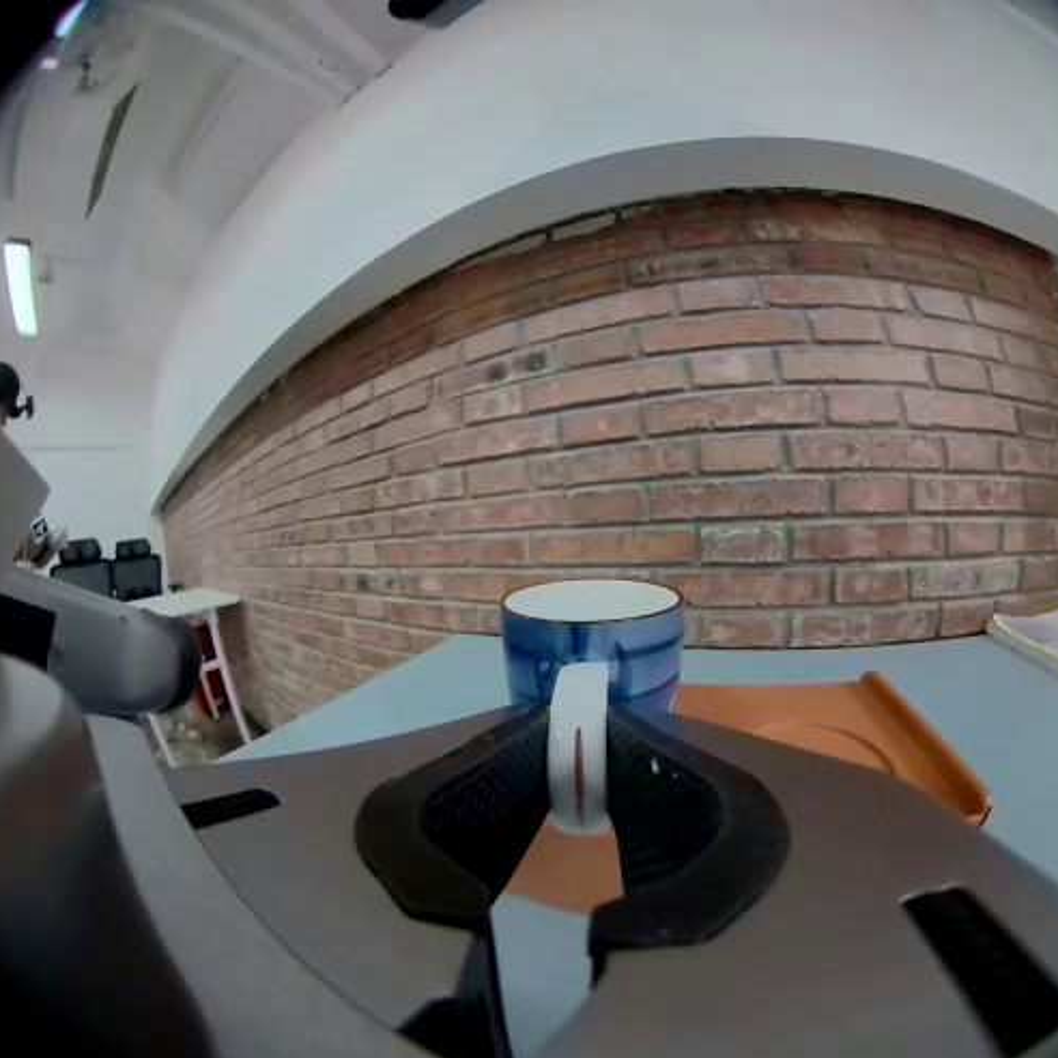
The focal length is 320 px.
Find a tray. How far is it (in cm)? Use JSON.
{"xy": [844, 708], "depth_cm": 15.2}
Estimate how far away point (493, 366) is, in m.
0.479
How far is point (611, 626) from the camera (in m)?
0.113
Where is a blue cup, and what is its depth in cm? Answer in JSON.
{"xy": [628, 624], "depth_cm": 11.4}
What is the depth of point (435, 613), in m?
0.570
